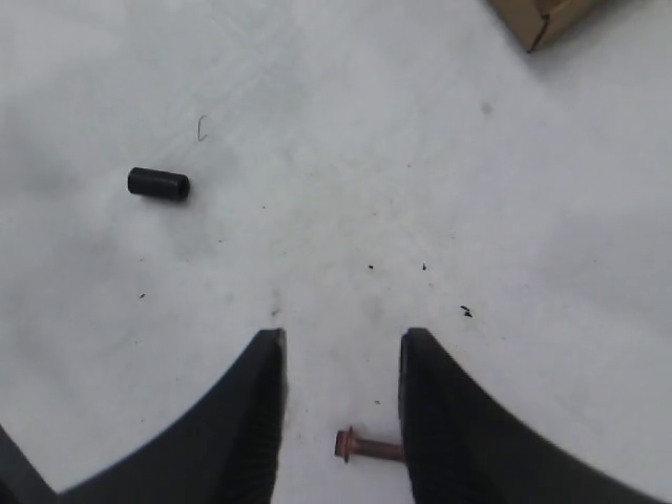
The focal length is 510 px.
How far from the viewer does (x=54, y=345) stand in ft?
1.209

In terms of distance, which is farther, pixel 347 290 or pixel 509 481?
pixel 347 290

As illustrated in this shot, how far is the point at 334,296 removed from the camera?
332 mm

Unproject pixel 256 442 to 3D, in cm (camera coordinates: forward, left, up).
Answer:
(7.7, 1.3, -3.2)

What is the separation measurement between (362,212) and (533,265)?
4.26 inches

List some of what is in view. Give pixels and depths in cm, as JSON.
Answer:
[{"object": "bolt", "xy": [368, 446], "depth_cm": 32.0}]

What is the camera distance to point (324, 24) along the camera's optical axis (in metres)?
0.326

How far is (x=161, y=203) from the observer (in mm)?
351

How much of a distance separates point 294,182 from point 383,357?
0.126m

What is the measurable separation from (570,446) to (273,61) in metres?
0.300

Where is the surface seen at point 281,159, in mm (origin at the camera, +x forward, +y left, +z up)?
(335, 40, 46)

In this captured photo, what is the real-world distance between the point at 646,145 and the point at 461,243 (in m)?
0.117

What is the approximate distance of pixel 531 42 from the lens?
281mm

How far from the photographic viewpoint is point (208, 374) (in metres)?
0.348

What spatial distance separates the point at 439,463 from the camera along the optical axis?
8.3 centimetres

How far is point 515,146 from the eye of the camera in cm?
30.9

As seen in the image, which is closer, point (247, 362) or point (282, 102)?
point (247, 362)

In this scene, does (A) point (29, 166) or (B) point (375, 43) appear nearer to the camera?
(B) point (375, 43)
